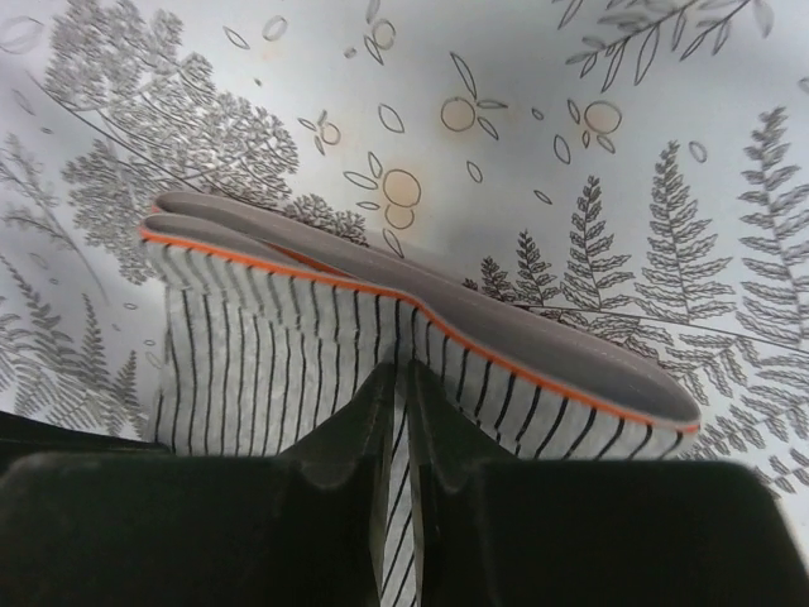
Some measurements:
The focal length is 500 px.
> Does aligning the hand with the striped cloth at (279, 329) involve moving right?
No
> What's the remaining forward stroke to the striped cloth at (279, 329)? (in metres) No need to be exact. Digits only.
0.02
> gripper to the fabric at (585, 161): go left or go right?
right
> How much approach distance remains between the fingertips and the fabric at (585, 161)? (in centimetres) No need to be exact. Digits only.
2
